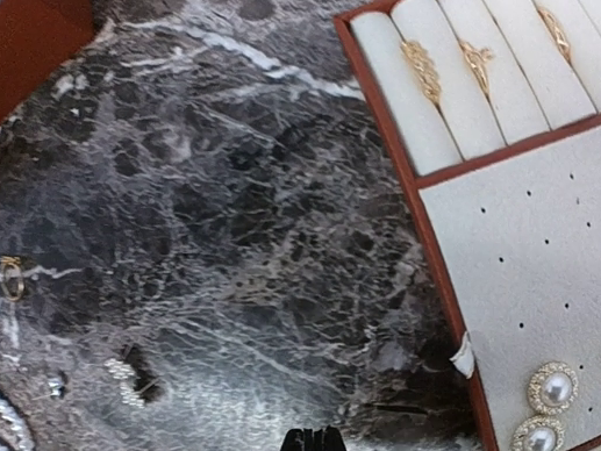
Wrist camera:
From where the camera stands, is pixel (x=557, y=151) or pixel (x=288, y=95) closer? Use a full sentence. -> Of pixel (x=557, y=151) and pixel (x=288, y=95), the lower depth value goes to pixel (x=557, y=151).
What's the depth of the tray at (x=409, y=195) in this frame (m)? Use a full sentence. -> The tray at (x=409, y=195) has a depth from the camera of 0.105 m.
How far are the tray at (x=409, y=195) and pixel (x=16, y=260) from each other (m)? Use a full sentence. -> The distance of the tray at (x=409, y=195) from pixel (x=16, y=260) is about 0.196 m.
Is pixel (x=439, y=109) in excess of 0.2 m from the lens? (Y/N) -> N.
Could you check which is nearer to the camera, pixel (x=180, y=61) or pixel (x=535, y=252)? Use a full sentence. -> Between pixel (x=180, y=61) and pixel (x=535, y=252), the one more in the foreground is pixel (x=535, y=252).
Depth to pixel (x=517, y=150), please. Use m. Use a full sentence. -> The camera sees pixel (x=517, y=150) at a depth of 0.099 m.
What distance is pixel (x=16, y=260) from the camera at (m)? Use a full sentence. -> Seen from the camera, pixel (x=16, y=260) lies at a depth of 0.175 m.
